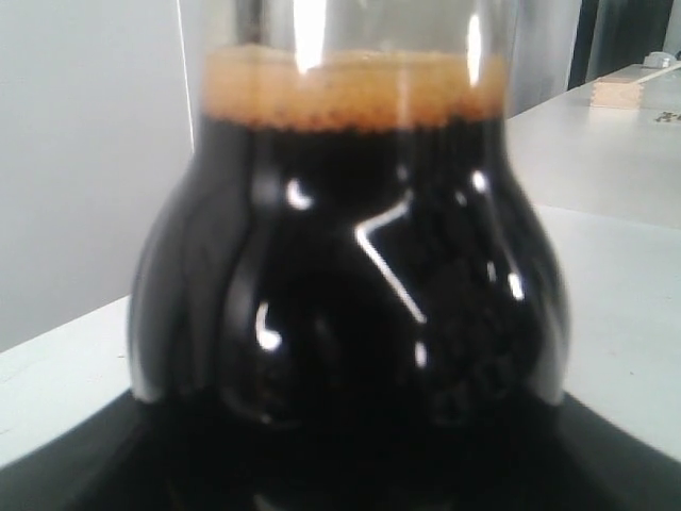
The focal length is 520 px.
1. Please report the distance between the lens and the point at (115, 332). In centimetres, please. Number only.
35.1
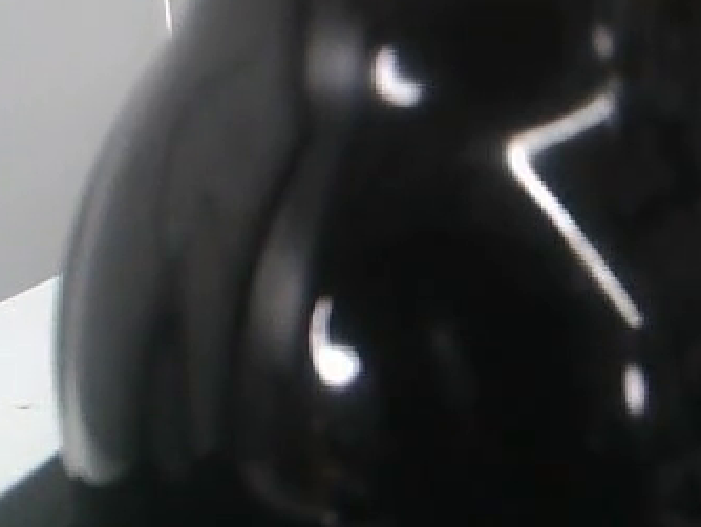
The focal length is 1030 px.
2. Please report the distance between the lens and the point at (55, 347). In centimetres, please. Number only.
37.4
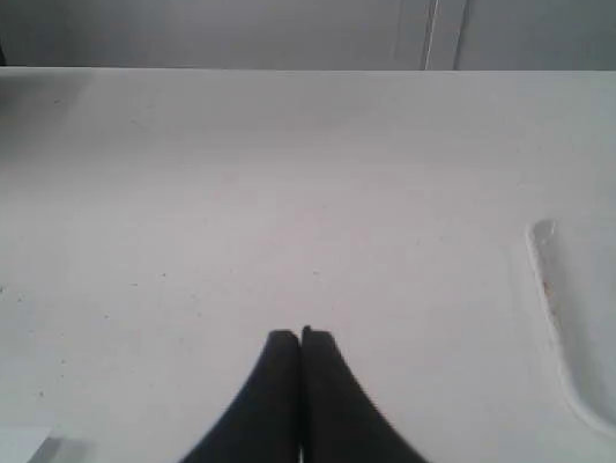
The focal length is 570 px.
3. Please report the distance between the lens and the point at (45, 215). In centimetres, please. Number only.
43.6
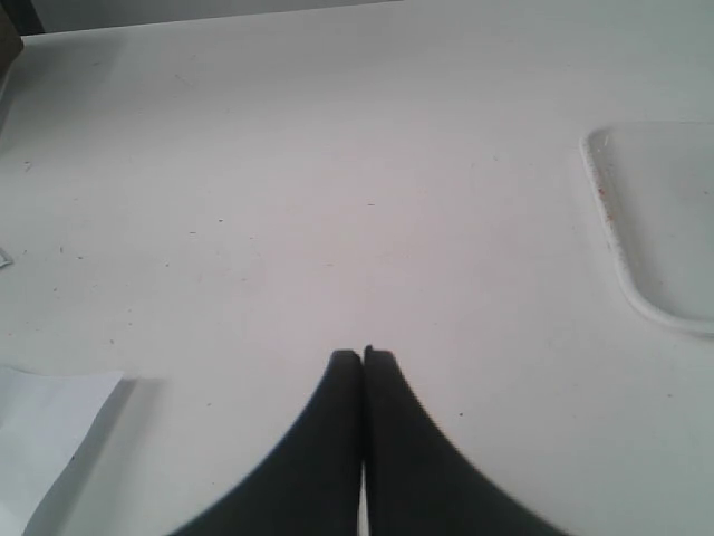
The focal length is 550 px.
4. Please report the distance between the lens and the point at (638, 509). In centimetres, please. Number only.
22.0
